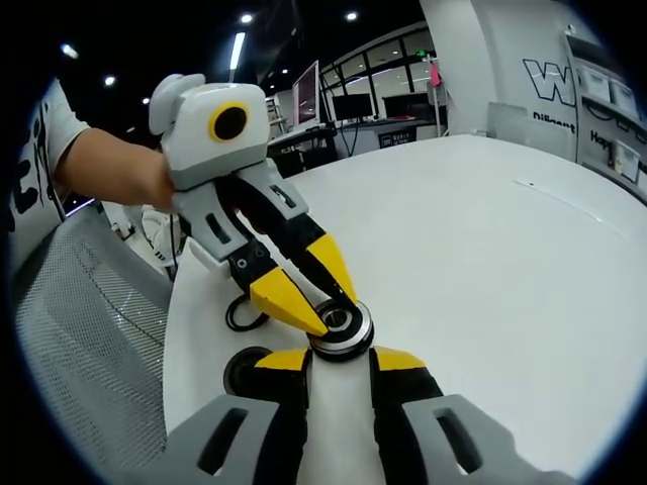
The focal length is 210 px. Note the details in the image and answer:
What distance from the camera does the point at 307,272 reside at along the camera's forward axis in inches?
5.55

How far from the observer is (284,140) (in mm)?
612

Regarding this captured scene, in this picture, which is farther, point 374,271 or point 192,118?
point 374,271

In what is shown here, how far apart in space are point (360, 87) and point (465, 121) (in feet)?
9.461

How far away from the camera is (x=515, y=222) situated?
18.5cm

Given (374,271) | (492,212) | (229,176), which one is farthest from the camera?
(492,212)

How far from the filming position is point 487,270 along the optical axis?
0.478ft

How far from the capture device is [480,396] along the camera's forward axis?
7.3cm

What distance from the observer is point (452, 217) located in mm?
223

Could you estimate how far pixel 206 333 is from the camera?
155 mm

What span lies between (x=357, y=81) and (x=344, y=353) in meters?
5.052

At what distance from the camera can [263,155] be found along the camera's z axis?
0.486ft

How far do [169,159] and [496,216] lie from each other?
31.9cm

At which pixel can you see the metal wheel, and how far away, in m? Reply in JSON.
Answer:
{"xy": [341, 326], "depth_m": 0.119}

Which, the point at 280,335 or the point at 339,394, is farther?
the point at 280,335

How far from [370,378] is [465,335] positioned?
0.066 metres

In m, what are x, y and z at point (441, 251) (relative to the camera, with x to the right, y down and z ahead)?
(0.101, 0.003, 0.181)

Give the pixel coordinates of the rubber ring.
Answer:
[341, 349]

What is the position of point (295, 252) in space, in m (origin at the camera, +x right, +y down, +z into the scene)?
(-0.024, 0.003, 0.137)
